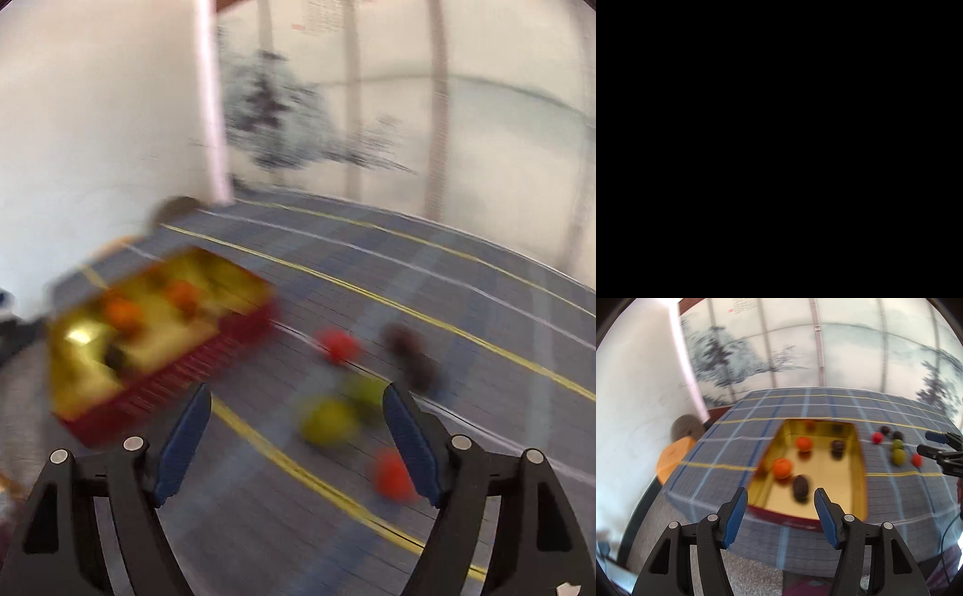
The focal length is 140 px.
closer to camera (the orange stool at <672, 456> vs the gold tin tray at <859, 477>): the gold tin tray
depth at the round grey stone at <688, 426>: 137.2cm
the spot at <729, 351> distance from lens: 105.3cm
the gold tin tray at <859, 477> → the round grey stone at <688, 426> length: 171.2cm
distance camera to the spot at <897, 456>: 22.7cm
